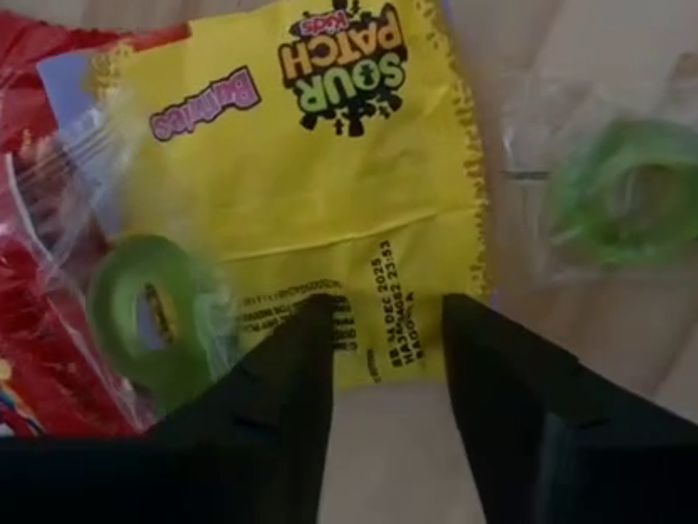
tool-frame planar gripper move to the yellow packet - Left by 1.4 centimetres, then up by 3.4 centimetres
